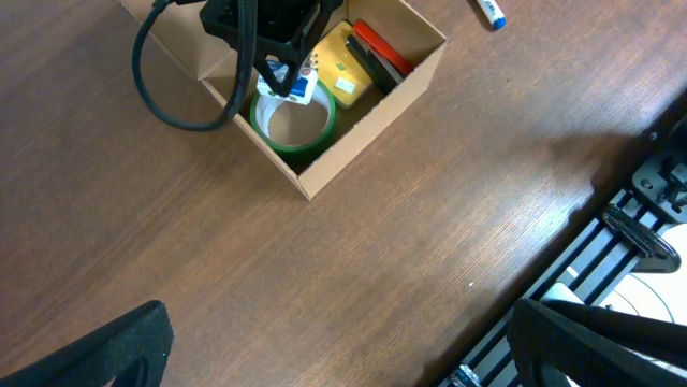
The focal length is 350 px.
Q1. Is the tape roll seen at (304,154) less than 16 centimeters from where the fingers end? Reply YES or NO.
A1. NO

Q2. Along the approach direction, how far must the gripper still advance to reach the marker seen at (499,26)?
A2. approximately 39.8 centimeters

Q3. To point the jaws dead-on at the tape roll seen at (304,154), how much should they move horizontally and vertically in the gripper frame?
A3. 4.2 centimeters to the left, 5.1 centimeters down

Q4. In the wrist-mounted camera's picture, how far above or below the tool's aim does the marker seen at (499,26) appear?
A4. 7.0 centimeters up

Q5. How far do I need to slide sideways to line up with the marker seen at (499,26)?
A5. 18.9 centimeters to the right

